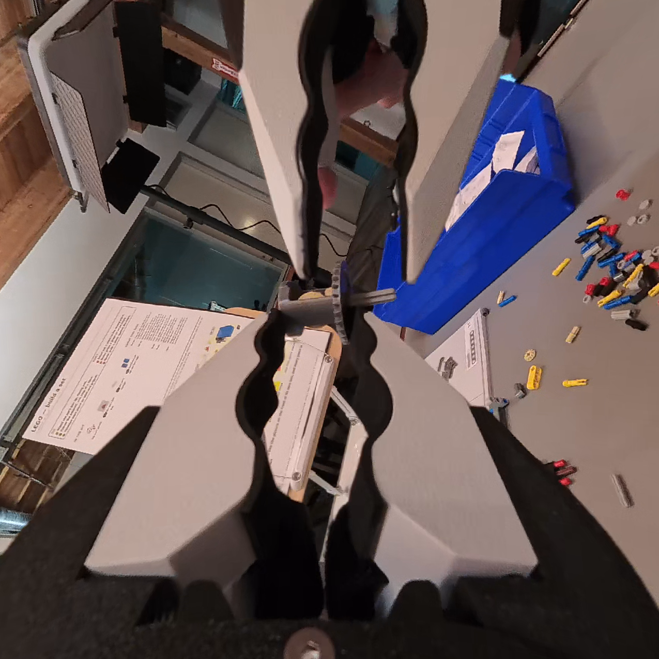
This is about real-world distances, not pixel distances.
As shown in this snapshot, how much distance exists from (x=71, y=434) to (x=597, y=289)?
0.713 metres

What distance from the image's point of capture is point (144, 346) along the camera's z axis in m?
0.707

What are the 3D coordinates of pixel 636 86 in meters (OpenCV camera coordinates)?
(0.318, -0.247, 0.471)

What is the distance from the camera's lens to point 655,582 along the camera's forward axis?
0.242 m

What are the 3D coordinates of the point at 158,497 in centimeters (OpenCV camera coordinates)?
(-3.0, 3.0, 7.0)

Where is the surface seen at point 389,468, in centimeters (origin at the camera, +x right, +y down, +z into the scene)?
(1.1, 2.7, 7.8)

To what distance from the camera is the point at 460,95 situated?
118mm

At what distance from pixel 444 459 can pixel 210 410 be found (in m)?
0.051

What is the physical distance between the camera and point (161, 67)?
817 millimetres

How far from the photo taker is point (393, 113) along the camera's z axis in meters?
5.166

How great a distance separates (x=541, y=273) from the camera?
0.480m

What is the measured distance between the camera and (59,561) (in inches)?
2.33

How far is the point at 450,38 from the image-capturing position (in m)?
0.118

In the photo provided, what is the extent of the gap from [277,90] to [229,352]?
0.079m

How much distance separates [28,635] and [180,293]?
191.52 inches

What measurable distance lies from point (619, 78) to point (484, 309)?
0.932 ft

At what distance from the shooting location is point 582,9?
0.666 metres
